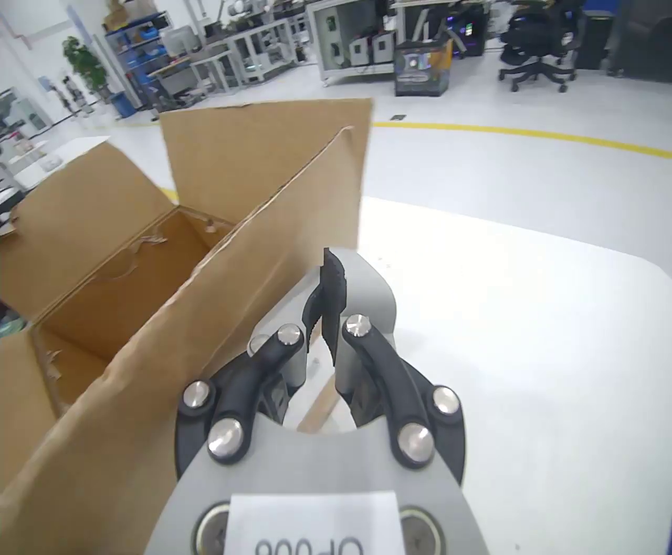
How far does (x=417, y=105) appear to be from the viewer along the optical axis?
7.279ft

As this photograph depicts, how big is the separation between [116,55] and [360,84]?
4.84 m

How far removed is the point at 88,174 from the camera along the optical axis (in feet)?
0.99

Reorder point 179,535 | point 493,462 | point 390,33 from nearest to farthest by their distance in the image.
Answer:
point 179,535
point 493,462
point 390,33

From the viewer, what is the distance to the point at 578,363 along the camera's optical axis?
256 millimetres

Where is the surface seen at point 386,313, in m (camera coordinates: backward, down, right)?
(-0.097, 0.017, 0.023)

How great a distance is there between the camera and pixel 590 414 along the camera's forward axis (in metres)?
0.23

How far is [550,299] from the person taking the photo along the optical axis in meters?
0.31

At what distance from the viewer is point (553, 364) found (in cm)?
26.3

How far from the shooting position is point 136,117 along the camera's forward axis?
15.397ft

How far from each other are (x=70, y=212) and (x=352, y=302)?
38.9 centimetres

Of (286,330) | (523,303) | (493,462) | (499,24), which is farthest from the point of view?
(499,24)

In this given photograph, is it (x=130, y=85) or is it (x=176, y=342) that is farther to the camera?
(x=130, y=85)

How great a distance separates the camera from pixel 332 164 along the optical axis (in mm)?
138

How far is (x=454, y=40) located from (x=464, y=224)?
361.6cm

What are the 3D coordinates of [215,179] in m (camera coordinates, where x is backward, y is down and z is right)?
(-0.276, -0.100, -0.123)

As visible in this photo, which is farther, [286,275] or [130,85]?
[130,85]

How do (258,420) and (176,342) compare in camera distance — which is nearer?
(258,420)

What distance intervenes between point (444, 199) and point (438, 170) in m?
0.31

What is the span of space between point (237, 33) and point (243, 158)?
522.9cm

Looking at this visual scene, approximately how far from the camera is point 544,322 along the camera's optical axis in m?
0.29

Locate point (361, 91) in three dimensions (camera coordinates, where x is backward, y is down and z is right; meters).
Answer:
(-2.770, -2.024, 0.393)

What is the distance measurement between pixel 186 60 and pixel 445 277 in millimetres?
5762
